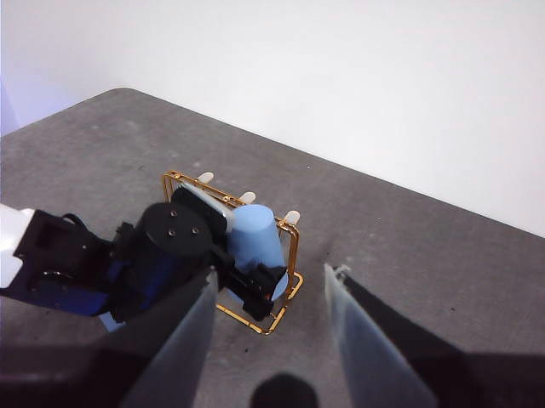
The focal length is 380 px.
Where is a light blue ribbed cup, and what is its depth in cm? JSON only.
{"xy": [254, 244], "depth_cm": 35.0}
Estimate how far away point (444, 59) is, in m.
0.694
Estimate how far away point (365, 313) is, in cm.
9.8
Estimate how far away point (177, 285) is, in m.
0.306
